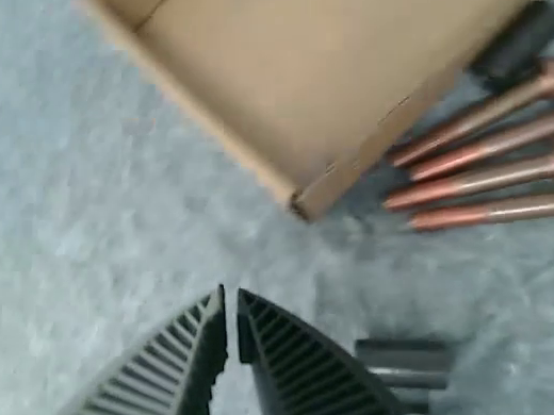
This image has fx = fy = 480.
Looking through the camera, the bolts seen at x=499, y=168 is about 0.191 meters away.
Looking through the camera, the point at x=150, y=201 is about 0.248 meters away.
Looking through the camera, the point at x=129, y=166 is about 0.256 meters away.
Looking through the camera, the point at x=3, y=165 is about 0.284 meters away.
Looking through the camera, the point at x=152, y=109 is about 0.259 meters away.
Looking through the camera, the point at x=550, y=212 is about 0.184 meters away.
